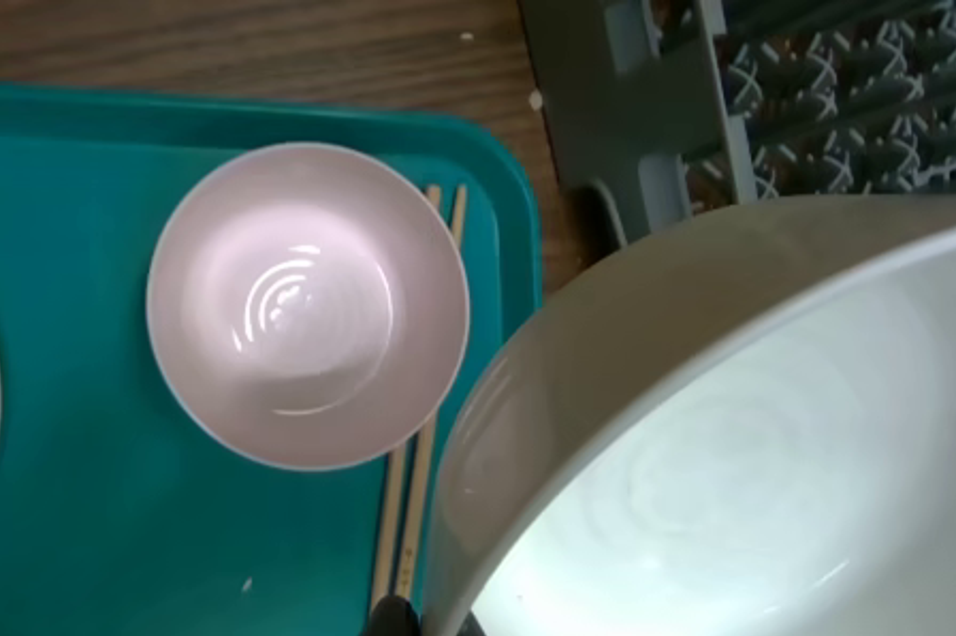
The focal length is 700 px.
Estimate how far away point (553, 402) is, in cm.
7.9
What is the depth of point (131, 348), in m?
0.278
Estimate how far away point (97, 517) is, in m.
0.276
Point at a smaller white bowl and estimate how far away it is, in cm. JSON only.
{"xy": [306, 278], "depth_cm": 29.5}
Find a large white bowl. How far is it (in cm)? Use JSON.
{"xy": [767, 543], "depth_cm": 13.5}
